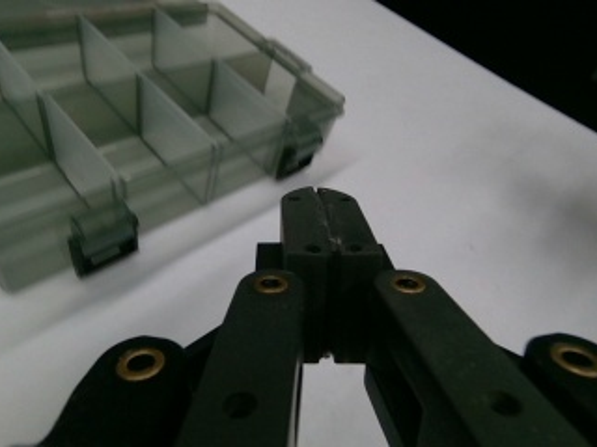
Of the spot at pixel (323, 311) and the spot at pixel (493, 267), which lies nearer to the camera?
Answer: spot at pixel (323, 311)
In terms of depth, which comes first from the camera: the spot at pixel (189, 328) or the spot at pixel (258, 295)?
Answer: spot at pixel (258, 295)
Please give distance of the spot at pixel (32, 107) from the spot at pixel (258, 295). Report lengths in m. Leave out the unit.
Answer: 0.166
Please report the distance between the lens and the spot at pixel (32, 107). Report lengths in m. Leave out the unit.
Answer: 0.176
